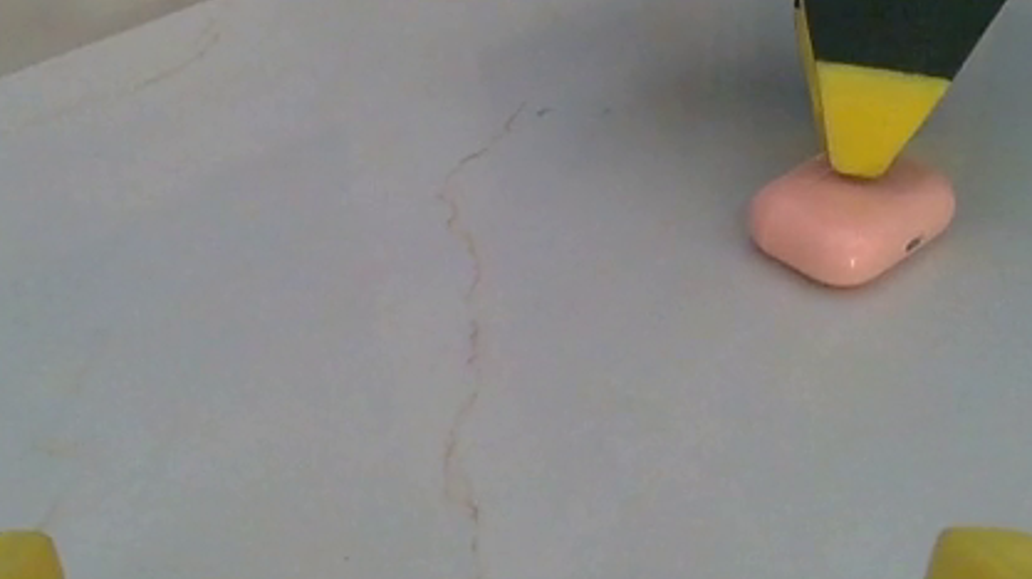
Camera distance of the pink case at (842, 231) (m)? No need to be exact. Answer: 0.28 m
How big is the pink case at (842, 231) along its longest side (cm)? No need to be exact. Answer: 6 cm
